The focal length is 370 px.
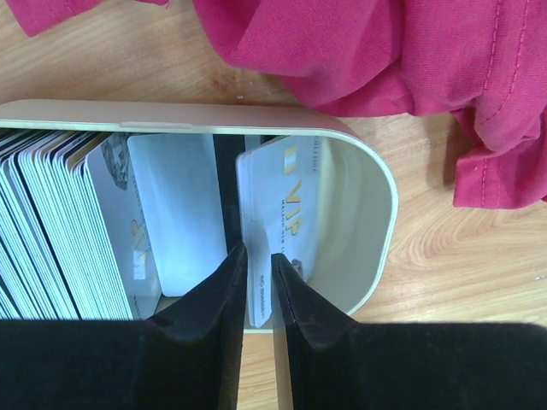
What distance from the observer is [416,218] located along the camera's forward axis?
208 mm

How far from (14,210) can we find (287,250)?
0.109 metres

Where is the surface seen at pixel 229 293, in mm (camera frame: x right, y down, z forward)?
(-12, 23, 95)

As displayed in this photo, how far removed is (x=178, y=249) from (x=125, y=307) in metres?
0.037

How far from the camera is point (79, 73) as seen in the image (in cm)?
15.6

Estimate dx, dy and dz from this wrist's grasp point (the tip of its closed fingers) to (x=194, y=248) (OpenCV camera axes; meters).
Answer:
(-0.032, 0.001, 0.026)

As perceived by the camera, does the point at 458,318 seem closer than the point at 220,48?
No

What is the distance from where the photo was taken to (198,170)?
6.10 inches

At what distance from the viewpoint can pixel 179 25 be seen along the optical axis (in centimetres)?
15.2

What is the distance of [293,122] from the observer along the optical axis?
0.449 ft

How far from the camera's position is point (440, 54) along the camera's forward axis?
4.16 inches

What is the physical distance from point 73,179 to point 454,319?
0.243 metres

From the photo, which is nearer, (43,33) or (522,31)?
(522,31)

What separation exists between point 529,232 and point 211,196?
18.9 centimetres

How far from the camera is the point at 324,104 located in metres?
0.139

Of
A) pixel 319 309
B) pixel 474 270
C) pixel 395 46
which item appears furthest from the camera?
pixel 474 270

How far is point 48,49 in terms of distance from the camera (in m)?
0.151

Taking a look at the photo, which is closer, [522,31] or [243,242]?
[522,31]

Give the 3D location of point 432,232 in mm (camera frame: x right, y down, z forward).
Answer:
(90, 16, 214)

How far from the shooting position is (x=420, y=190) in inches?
7.86

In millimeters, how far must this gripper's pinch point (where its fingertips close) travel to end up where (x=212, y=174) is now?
39

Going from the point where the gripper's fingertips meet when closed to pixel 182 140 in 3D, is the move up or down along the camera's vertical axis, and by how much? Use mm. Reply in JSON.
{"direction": "up", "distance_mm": 46}

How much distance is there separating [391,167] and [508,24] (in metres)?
0.098

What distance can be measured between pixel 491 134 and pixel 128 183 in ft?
0.430

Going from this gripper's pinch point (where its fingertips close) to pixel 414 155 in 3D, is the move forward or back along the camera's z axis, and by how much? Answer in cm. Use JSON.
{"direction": "forward", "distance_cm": 4.1}

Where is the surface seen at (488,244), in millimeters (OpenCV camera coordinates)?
(127, 24, 222)

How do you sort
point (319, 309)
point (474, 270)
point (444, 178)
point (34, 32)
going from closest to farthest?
point (319, 309)
point (34, 32)
point (444, 178)
point (474, 270)
